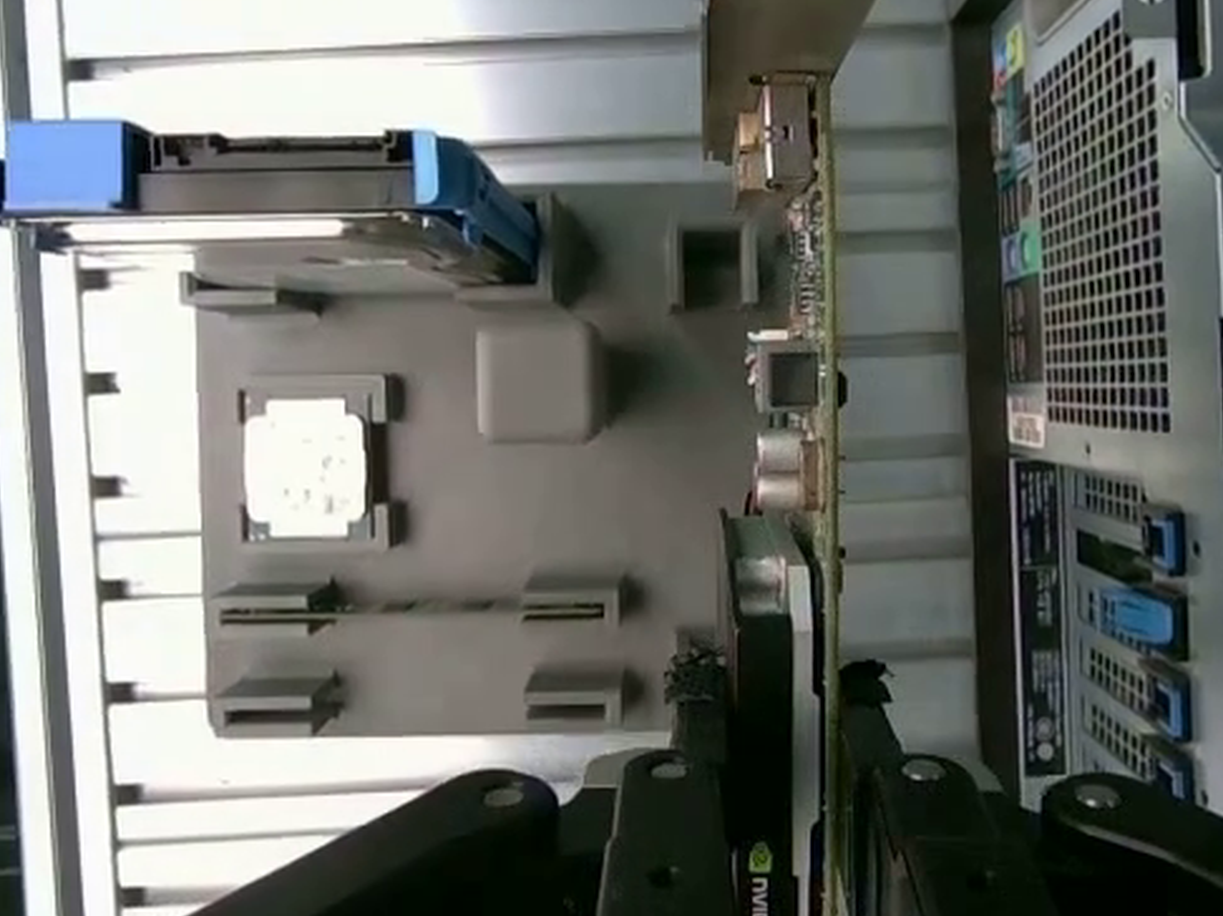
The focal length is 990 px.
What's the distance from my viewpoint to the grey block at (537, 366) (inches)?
9.2 inches
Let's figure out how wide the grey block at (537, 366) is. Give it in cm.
3.0 centimetres
